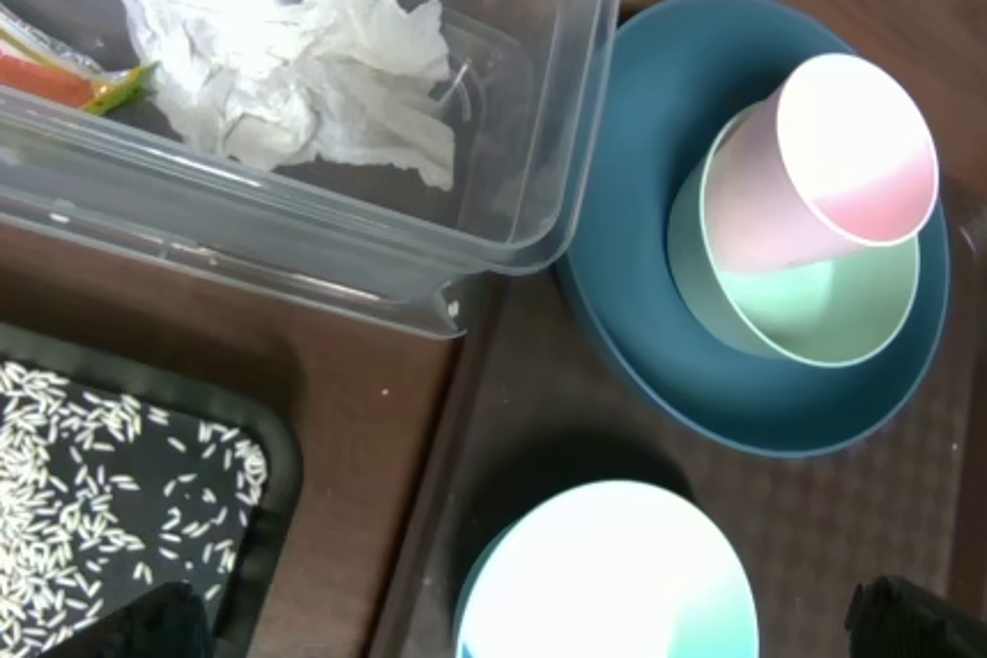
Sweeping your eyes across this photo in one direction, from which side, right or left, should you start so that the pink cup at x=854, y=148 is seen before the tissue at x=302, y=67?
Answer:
right
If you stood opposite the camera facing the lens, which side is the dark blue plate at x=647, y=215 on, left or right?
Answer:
left
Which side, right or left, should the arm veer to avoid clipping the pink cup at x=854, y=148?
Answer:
left
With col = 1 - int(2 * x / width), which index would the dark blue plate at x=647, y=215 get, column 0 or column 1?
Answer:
column 0
